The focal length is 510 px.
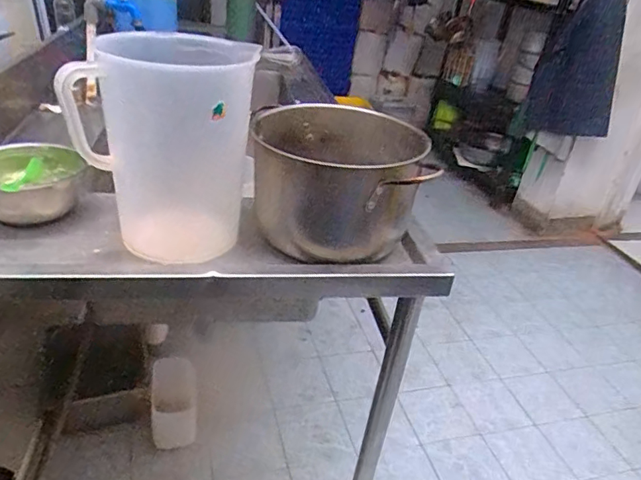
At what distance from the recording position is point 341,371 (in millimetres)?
1751

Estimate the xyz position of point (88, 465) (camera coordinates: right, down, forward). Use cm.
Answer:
(-59.7, 58.0, 131.2)

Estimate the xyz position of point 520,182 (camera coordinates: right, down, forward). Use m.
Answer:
(1.077, -0.309, 2.754)

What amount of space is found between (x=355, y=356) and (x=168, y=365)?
661mm

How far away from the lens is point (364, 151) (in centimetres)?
84.4

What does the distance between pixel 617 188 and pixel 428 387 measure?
152.4cm

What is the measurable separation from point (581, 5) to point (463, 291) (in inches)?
49.67

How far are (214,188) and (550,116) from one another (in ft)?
6.957

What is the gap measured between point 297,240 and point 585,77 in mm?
1912

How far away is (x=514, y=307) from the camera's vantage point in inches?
85.34

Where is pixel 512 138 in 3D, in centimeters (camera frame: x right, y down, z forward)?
(103.7, -55.0, 276.0)

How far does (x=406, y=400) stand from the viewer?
1.611 m

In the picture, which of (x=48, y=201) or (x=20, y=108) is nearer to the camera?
(x=48, y=201)

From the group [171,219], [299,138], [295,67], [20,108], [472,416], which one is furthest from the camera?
[295,67]

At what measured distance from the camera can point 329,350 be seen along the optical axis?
182.2 centimetres

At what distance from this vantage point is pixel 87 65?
0.585 metres

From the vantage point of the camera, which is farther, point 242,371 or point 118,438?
point 242,371

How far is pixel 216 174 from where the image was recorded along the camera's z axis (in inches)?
28.17

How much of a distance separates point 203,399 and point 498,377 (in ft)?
3.230

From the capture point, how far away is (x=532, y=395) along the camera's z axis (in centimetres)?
169.6

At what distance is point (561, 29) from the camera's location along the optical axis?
2086mm

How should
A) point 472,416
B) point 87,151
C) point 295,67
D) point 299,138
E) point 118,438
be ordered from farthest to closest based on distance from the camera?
point 295,67 > point 472,416 > point 118,438 > point 299,138 > point 87,151
